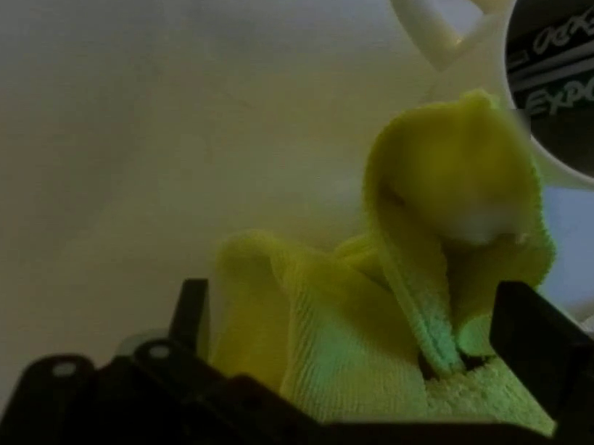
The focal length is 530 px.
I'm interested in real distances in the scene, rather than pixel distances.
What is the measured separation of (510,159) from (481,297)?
56 mm

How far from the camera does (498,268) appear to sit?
169mm

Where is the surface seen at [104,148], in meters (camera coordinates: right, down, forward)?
(-0.097, -0.037, 0.260)

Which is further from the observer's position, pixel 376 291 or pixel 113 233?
pixel 113 233

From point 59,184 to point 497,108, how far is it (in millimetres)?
211

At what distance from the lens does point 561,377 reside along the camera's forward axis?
13.1cm

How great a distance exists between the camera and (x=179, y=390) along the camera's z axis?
0.099m

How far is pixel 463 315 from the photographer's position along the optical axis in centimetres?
18.2

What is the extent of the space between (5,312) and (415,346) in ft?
0.672

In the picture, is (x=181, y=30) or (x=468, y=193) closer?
(x=468, y=193)

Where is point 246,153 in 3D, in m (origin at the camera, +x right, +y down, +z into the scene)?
(-0.025, -0.034, 0.262)

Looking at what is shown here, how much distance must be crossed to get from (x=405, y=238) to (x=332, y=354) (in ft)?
0.148

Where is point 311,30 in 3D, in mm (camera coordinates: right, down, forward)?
(7, -93, 261)

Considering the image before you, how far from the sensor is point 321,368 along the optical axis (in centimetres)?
17.5

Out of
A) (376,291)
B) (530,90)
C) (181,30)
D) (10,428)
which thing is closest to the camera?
(10,428)

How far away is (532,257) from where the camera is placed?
0.517ft

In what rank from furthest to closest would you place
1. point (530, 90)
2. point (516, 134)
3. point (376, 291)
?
point (530, 90)
point (376, 291)
point (516, 134)

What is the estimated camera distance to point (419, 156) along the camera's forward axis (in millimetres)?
153

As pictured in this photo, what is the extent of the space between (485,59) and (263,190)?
0.126 meters

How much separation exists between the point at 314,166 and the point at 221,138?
0.048m

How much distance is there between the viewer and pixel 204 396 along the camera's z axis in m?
0.092

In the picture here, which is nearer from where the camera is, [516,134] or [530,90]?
[516,134]

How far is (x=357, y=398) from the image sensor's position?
17.5cm
